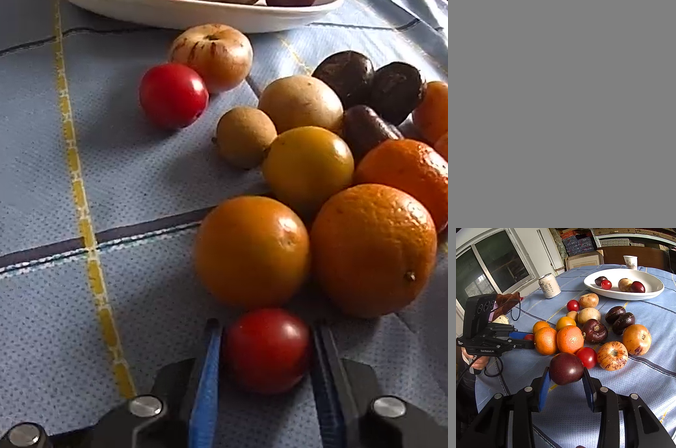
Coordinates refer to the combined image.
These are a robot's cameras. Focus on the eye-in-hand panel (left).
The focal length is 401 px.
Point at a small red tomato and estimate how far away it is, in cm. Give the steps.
Pixel: (269, 350)
Edge pixels: (266, 308), (266, 395)
Size in pixels = 395 − 308 = 87 px
Real size ≈ 2.5 cm
Depth = focal length × real size / size in pixels = 401 × 2.5 / 87 = 11.5 cm
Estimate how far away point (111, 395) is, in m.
0.11
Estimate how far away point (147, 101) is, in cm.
16.9
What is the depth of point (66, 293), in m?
0.12
